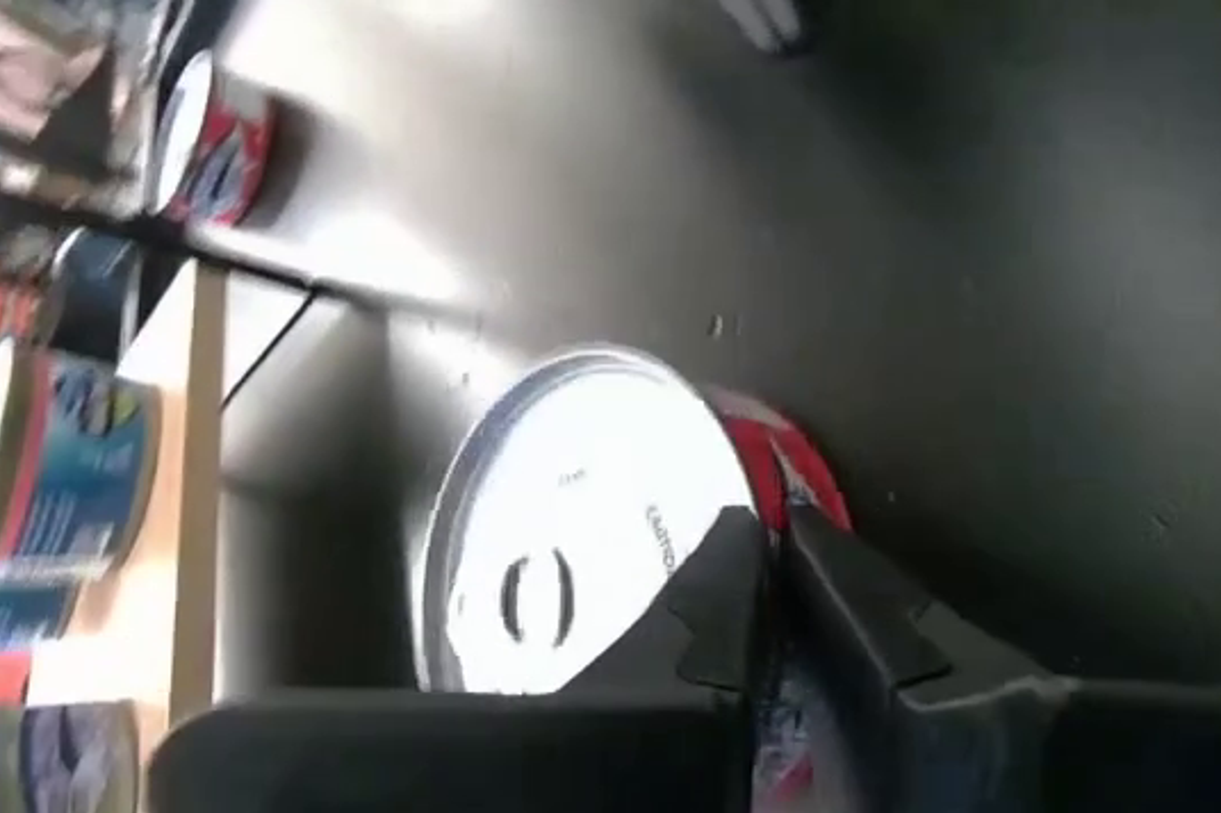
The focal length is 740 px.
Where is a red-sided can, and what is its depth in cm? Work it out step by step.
Pixel: (215, 135)
Edge pixels: (190, 219), (233, 75)
Size in the image = √((233 - 190)² + (219 - 75)²) = 150 px
Physical size ≈ 6.8 cm
Depth = focal length × physical size / size in the image = 740 × 6.8 / 150 = 33.5 cm
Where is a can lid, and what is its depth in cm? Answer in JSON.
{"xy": [595, 477], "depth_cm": 12.0}
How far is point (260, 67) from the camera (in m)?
0.307
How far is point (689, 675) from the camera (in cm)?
6.0
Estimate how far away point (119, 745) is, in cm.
20.7
